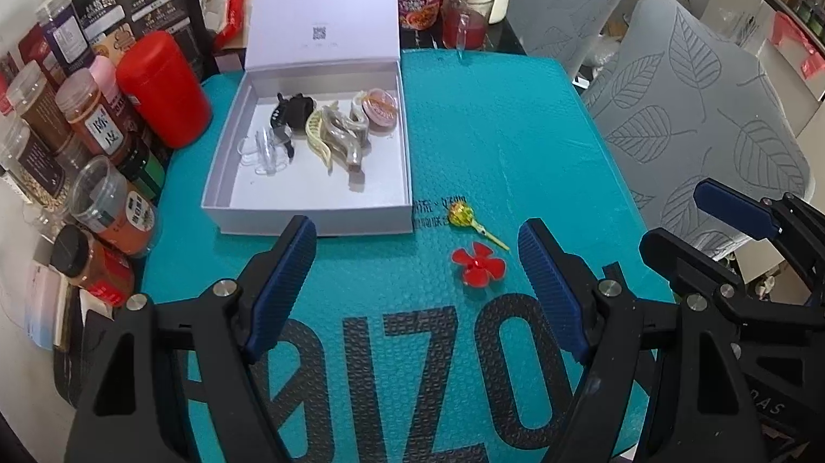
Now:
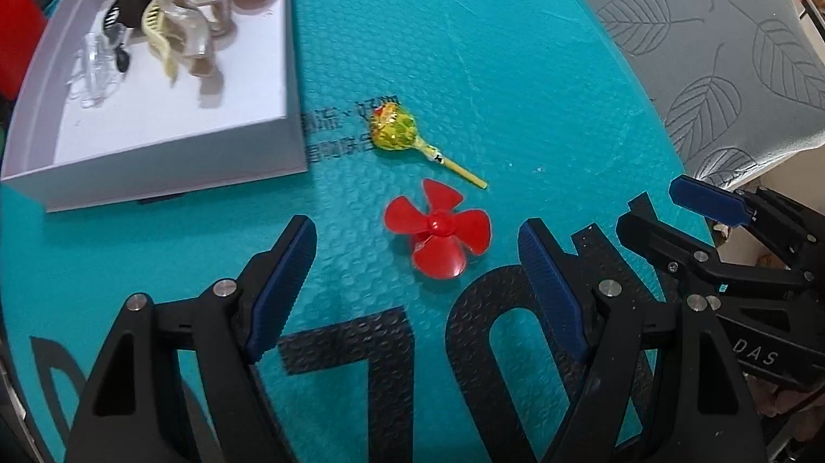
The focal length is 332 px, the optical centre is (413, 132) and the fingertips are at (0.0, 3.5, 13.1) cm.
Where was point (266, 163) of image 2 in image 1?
[390, 227]
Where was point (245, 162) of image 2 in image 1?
[378, 225]
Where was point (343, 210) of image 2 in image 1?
[430, 254]
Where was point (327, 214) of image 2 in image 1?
[421, 255]
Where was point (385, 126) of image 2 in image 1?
[457, 213]
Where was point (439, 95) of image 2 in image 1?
[489, 197]
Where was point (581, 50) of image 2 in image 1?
[587, 167]
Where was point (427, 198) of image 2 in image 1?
[474, 250]
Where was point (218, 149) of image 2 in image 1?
[364, 217]
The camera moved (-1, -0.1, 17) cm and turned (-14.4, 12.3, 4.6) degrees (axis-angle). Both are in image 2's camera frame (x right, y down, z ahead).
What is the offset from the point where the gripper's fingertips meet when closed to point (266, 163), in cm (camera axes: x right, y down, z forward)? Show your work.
In image 1: (390, 227)
Lens distortion: too large to triangulate
Estimated depth ≈ 16.2 cm
Right of the camera ≈ -7.7 cm
Down from the camera ≈ 1.6 cm
Offset = (right, down, depth) - fingertips = (-7.7, 1.6, 16.2) - (0.0, 3.5, 13.1) = (-7.7, -1.9, 3.1) cm
Between the fingers? no
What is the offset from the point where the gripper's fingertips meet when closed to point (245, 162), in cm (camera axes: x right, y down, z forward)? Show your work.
In image 1: (378, 225)
Lens distortion: too large to triangulate
Estimated depth ≈ 15.4 cm
Right of the camera ≈ -8.6 cm
Down from the camera ≈ 1.5 cm
Offset = (right, down, depth) - fingertips = (-8.6, 1.5, 15.4) - (0.0, 3.5, 13.1) = (-8.6, -2.0, 2.3) cm
Between the fingers? no
